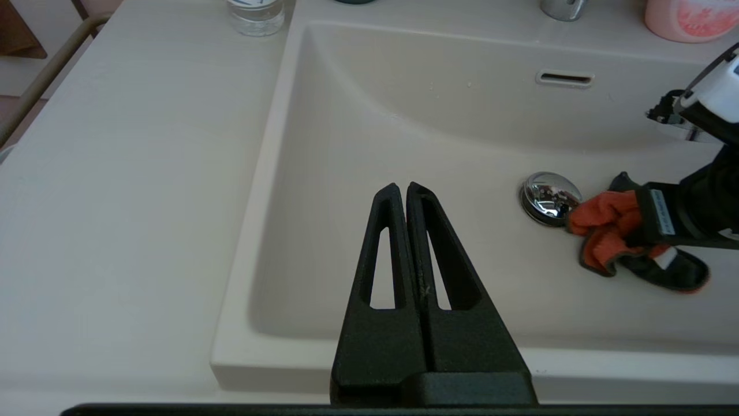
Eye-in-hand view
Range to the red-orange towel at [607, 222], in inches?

Depth: 15.1 in.

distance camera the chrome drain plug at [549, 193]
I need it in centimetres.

About 42.7 cm.

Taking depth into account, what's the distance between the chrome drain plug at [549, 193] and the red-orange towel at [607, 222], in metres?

About 0.067 m, straight-line.

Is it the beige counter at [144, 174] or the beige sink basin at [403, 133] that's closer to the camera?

The beige counter is closest.

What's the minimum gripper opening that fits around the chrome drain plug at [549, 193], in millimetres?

I'd put it at 60 mm.

